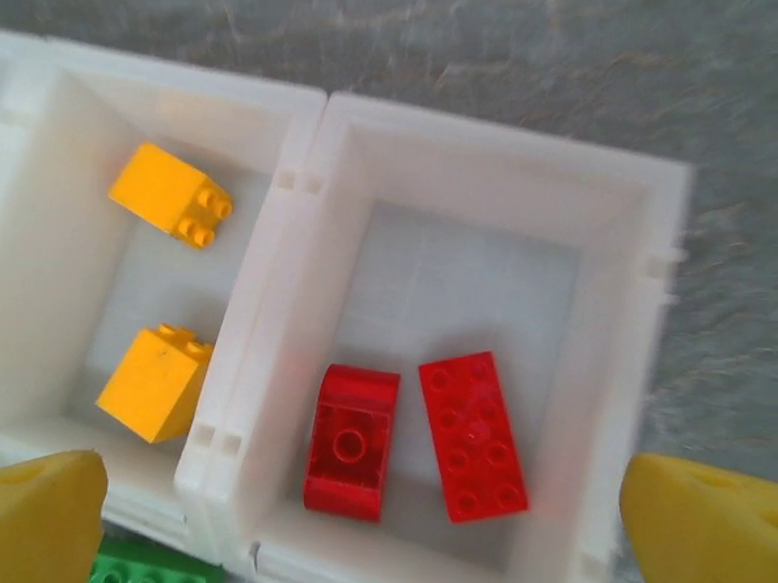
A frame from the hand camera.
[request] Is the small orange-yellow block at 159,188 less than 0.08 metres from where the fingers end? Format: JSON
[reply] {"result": false}
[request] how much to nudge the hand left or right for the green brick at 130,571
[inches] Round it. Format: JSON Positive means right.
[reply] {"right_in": -4}
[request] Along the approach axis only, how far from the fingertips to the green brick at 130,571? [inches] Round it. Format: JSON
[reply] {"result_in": 3}
